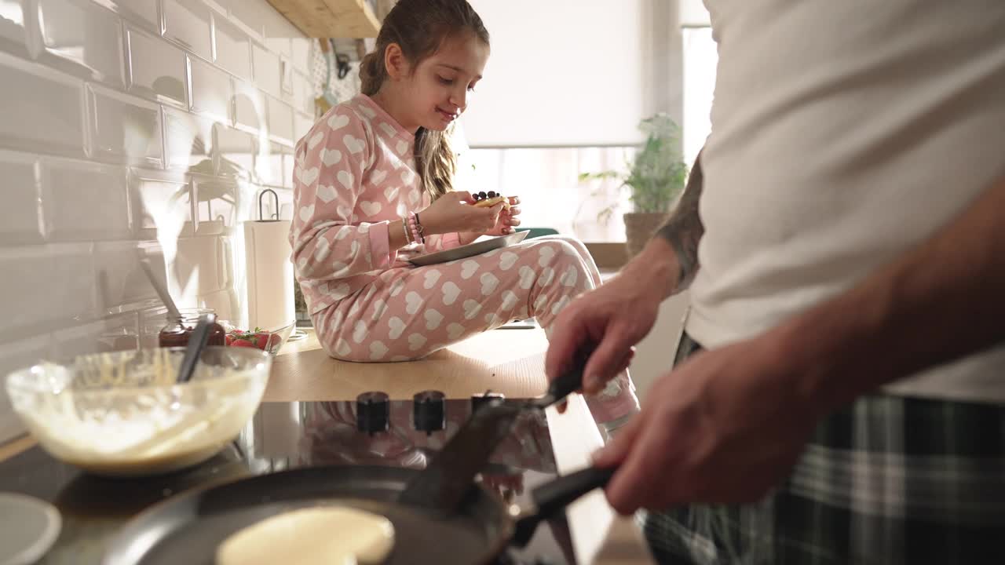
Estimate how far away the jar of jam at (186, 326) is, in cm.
94.4
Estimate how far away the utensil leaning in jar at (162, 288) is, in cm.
98.3
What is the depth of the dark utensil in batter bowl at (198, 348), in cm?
57.5
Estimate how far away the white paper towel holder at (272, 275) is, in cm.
153.1
